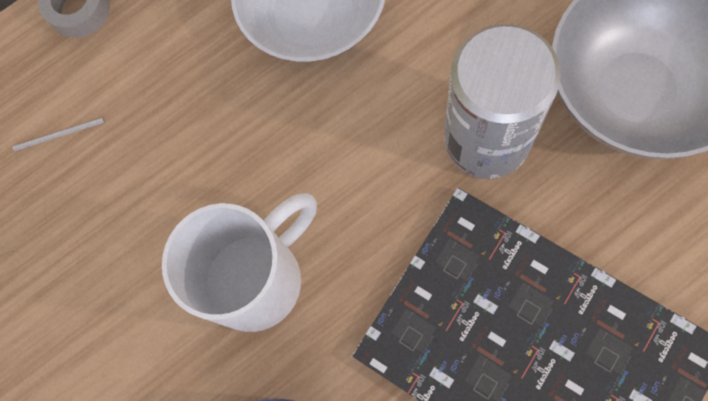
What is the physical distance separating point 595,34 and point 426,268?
0.737ft

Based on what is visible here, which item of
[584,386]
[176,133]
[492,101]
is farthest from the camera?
[176,133]

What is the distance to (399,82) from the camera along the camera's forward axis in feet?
1.829

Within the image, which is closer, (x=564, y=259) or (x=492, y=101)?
(x=492, y=101)

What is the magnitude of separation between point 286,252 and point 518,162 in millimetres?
179

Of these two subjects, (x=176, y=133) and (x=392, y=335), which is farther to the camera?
(x=176, y=133)

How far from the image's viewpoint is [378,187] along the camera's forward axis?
1.759 feet

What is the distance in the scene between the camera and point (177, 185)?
55.1 cm

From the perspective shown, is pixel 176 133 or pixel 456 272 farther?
pixel 176 133

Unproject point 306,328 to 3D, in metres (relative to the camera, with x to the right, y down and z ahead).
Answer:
(-0.035, 0.094, 0.513)

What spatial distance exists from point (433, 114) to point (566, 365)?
21.1 cm

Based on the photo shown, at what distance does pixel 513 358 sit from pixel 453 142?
0.156 metres

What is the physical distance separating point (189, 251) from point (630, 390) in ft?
1.028

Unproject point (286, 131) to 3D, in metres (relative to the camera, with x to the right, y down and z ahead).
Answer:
(-0.053, -0.055, 0.555)

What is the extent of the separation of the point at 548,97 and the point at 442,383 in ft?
0.680

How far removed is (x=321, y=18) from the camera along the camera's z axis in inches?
22.60

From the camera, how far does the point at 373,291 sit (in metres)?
0.516

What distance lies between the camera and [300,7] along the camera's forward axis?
57.9 cm

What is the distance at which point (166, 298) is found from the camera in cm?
52.8

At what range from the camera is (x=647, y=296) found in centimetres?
49.8

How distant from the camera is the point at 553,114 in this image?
0.539 m

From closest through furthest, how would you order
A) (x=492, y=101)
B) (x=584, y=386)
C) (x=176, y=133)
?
1. (x=492, y=101)
2. (x=584, y=386)
3. (x=176, y=133)

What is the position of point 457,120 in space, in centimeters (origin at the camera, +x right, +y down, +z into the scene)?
(6.7, -5.2, 45.4)
